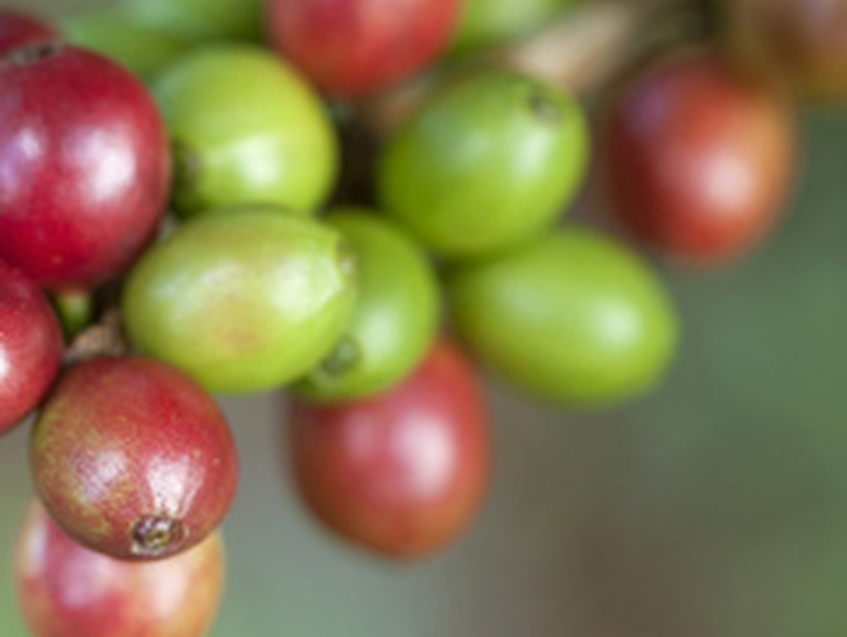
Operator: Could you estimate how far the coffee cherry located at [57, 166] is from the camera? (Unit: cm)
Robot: 13.6cm
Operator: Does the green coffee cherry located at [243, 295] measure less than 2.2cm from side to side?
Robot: yes
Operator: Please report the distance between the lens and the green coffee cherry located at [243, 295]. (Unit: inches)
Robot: 5.4in
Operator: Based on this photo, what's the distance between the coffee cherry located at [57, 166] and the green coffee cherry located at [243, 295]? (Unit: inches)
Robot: 0.6in
